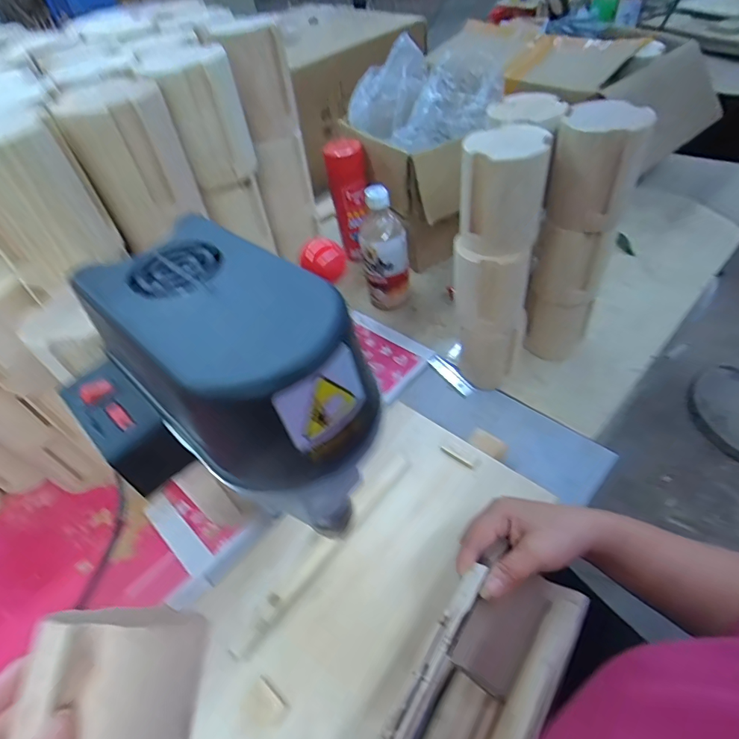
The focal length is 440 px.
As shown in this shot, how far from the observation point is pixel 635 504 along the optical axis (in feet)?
3.796

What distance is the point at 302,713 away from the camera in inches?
13.86

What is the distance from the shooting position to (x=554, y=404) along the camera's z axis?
561 mm

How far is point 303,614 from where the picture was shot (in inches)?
15.70

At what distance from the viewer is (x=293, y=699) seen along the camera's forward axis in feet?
1.179

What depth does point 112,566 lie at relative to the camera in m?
0.476

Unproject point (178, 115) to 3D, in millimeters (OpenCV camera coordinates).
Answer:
(-161, -214, 372)

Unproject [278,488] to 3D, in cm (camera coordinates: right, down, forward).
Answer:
(-4.0, 5.3, 19.6)

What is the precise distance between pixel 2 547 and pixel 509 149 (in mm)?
694

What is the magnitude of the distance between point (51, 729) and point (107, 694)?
0.070 ft

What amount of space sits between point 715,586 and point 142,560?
1.745 feet

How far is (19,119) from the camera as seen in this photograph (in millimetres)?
289

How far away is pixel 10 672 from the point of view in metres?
0.205

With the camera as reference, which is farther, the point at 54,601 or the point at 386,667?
the point at 54,601

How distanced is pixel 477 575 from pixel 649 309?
52.4 centimetres

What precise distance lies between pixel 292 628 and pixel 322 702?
61mm

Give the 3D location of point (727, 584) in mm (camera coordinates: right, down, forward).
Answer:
(267, 160, 329)

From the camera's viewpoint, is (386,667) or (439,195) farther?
(439,195)

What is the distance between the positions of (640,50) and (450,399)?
2.262ft

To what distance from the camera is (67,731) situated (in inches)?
7.33

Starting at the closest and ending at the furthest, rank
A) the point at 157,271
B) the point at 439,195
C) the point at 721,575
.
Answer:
the point at 157,271, the point at 721,575, the point at 439,195

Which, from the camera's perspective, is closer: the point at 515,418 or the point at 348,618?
the point at 348,618

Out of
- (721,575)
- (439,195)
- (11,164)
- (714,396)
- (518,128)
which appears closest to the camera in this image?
(11,164)
